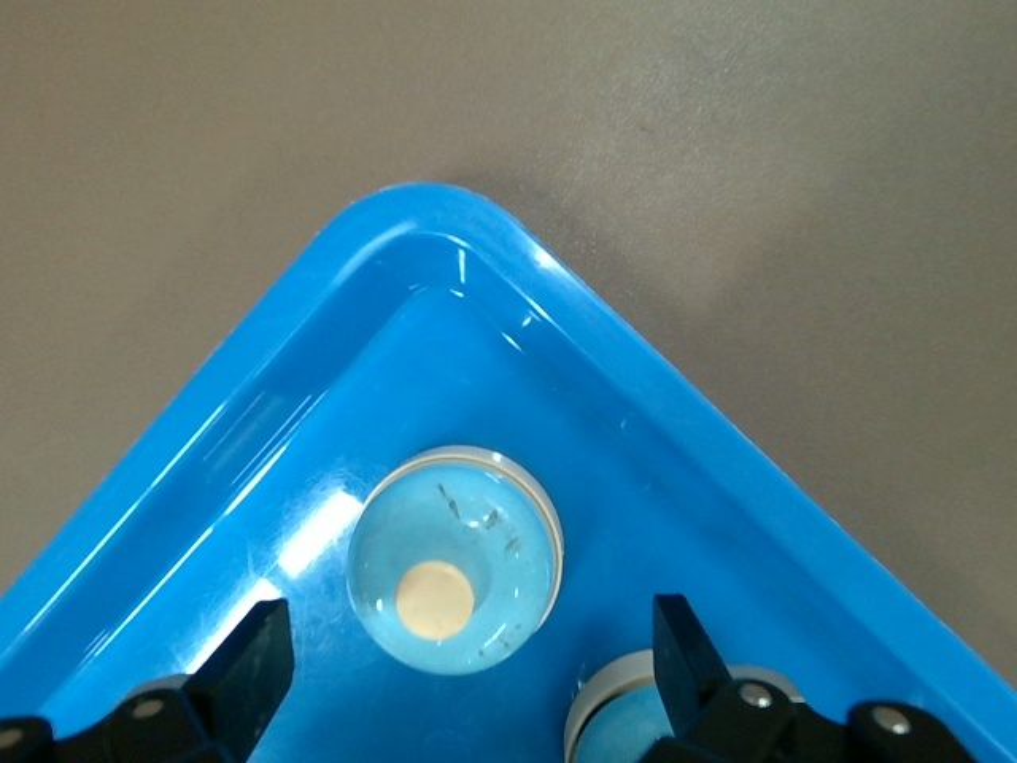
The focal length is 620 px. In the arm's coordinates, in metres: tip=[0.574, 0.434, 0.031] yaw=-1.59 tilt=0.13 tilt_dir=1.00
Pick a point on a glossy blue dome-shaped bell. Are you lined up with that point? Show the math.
Glossy blue dome-shaped bell: pixel (456, 536)
Spot straight below the gripper: (471, 607)
Gap right in the picture ≈ -0.003 m
Gap up in the picture ≈ 0.020 m
Picture right, in the arm's axes = (cos(yaw), sin(yaw)) = (cos(-1.59), sin(-1.59)) = (-0.019, -1.000)
Picture up, in the arm's axes = (-sin(yaw), cos(yaw)) = (1.000, -0.019)
Move = gap right × picture right + gap up × picture up = -0.003 × (-0.019, -1.000) + 0.020 × (1.000, -0.019) = (0.020, 0.003) m
Target = tip + move = (0.574, 0.434) + (0.020, 0.003) = (0.594, 0.437) m
Distance to move = √(0.020² + 0.003²) = 0.02022 m
Lined up (within 0.02 m)? 0.02022 ≥ 0.02, so no
